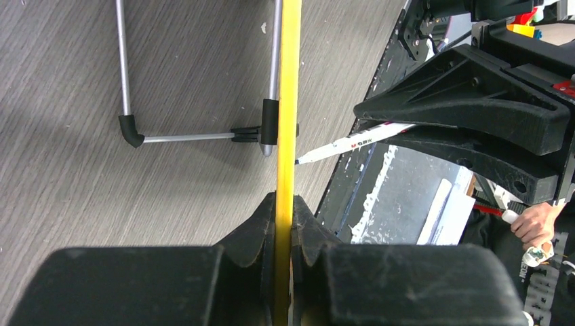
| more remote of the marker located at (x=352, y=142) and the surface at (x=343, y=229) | the surface at (x=343, y=229) |
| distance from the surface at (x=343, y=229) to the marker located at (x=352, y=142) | 27.5 cm |
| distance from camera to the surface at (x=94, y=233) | 22.9 cm |
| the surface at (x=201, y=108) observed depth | 26.7 cm |
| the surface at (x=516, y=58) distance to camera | 17.1 cm |
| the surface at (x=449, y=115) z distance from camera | 17.3 cm |
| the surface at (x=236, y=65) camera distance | 28.2 cm |
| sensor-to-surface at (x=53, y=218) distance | 20.9 cm |
